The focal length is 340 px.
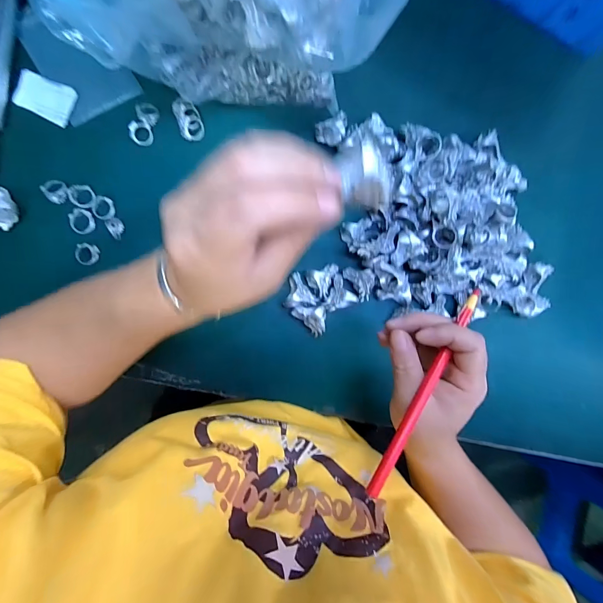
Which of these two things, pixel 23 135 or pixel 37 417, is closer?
pixel 37 417

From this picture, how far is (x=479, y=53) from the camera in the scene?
16.65 inches

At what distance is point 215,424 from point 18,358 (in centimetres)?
13.5

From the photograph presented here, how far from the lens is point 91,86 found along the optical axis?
0.351m

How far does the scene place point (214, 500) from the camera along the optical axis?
0.200 metres

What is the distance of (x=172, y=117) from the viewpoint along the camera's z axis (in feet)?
1.190

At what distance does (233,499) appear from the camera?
8.50 inches

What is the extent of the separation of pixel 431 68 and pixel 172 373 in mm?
468

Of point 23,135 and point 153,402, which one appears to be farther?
point 153,402

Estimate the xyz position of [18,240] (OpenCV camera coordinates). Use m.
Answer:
(-0.284, -0.062, 0.344)

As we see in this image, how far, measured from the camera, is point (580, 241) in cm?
43.4

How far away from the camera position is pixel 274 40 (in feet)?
0.877

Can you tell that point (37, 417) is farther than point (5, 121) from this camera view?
No

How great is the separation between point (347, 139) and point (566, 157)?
0.287 meters

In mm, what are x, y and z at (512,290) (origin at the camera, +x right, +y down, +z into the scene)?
(238, -12, 386)

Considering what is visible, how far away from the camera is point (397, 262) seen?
35.8 centimetres

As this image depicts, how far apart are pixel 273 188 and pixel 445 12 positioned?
0.447m

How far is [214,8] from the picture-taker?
9.82 inches

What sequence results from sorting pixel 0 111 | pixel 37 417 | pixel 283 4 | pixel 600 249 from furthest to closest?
1. pixel 600 249
2. pixel 0 111
3. pixel 283 4
4. pixel 37 417

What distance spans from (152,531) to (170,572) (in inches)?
0.79

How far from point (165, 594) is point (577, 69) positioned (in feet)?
2.124

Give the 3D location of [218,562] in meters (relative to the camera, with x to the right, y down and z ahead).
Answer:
(-0.042, 0.131, 0.172)

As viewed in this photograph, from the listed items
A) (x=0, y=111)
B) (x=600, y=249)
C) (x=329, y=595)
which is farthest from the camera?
(x=600, y=249)
